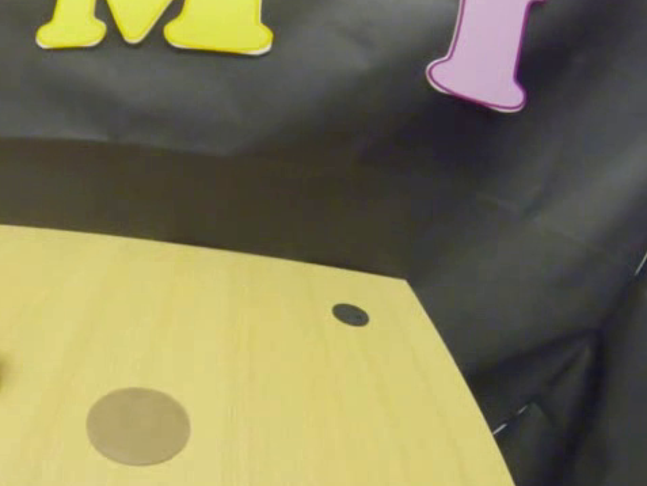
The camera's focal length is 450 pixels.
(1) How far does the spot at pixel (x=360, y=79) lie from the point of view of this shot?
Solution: 58.4 centimetres.
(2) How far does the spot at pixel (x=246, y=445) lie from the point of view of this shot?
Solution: 32.7 centimetres.
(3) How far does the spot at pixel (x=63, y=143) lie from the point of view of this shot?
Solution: 57.6 centimetres.
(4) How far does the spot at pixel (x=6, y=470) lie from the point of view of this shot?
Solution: 22.1 centimetres.
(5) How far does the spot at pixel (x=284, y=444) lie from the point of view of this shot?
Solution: 33.9 centimetres.
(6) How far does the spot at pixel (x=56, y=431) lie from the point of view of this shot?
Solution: 27.7 centimetres.
